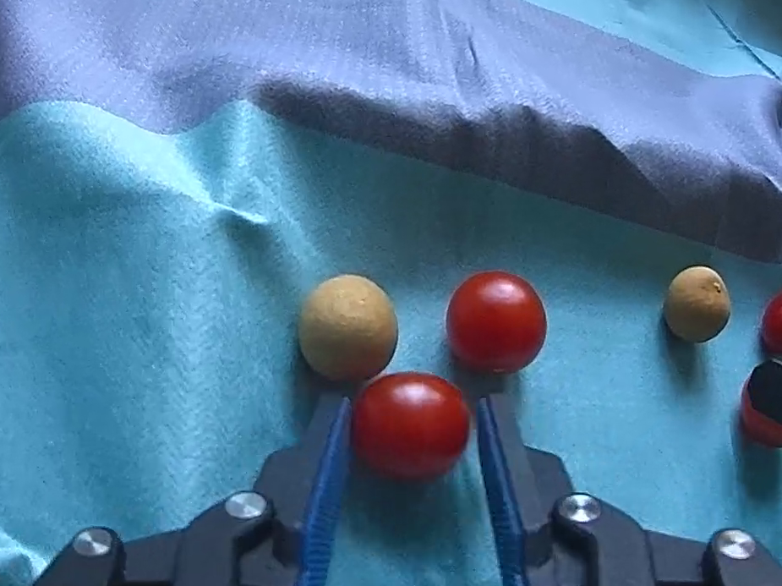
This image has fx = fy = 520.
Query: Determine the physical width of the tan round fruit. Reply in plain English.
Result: The tan round fruit: about 2.5 centimetres.
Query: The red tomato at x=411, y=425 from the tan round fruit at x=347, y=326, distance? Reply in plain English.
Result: Just about 2.8 centimetres.
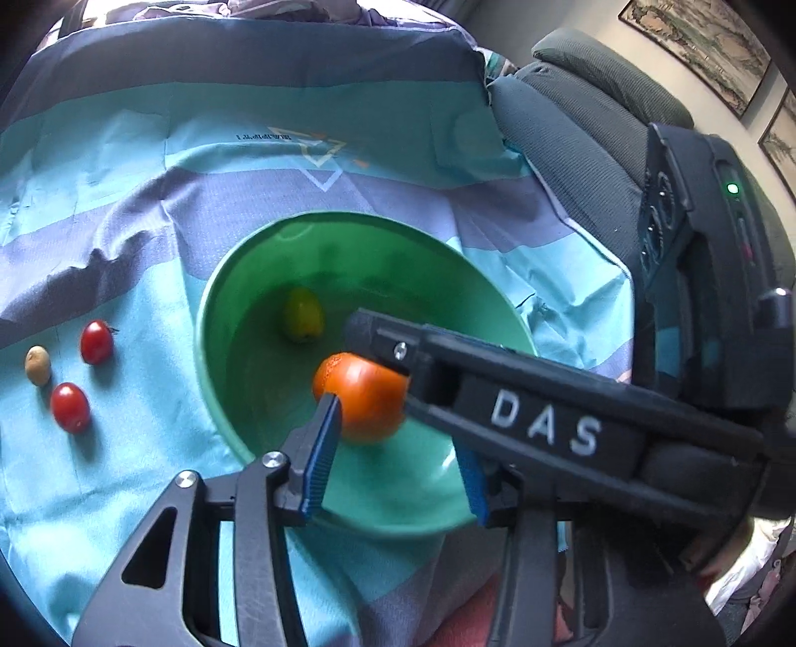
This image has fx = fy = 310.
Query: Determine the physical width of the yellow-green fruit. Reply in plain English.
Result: The yellow-green fruit: about 2.9 centimetres.
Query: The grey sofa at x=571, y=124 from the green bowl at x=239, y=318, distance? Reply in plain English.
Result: Just about 85.8 centimetres.
